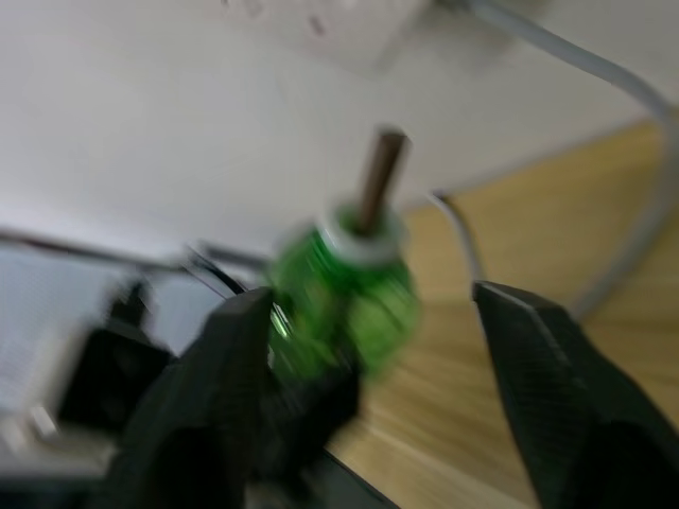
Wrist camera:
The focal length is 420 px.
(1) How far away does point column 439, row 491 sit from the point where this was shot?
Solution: about 32.7 centimeters
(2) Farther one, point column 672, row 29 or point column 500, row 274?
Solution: point column 500, row 274
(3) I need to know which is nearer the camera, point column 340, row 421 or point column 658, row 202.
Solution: point column 340, row 421
